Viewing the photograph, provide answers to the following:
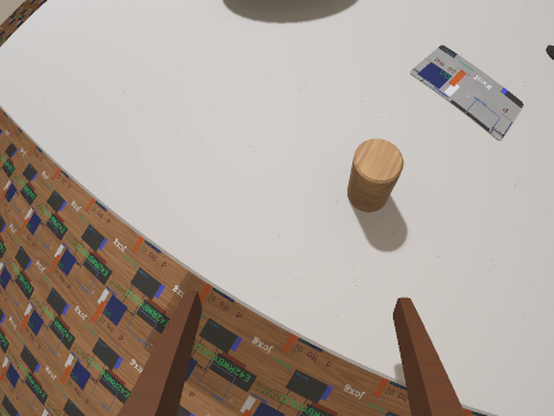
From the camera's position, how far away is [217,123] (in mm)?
214

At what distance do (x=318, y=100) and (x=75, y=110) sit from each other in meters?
0.213

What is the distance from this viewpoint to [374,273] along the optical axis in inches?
6.57

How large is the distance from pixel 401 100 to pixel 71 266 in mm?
1455

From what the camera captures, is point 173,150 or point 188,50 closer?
point 173,150

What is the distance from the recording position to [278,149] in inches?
7.93

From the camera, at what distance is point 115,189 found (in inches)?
8.10

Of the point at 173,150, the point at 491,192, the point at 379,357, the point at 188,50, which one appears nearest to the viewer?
the point at 379,357

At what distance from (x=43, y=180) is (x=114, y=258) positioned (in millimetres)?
691

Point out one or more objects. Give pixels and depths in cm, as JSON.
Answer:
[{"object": "card", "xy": [469, 90], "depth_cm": 20.1}, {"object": "cylinder", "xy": [374, 174], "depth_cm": 14.3}]

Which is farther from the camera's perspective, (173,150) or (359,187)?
(173,150)

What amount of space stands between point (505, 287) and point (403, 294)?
6.5cm

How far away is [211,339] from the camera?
1056mm

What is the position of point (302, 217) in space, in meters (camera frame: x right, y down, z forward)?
(0.014, 0.005, 0.183)

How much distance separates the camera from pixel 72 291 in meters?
1.172

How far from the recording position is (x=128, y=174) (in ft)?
0.685

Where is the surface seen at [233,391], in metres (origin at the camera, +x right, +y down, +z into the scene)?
(-0.157, 0.628, 0.982)

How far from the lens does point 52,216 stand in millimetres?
1316
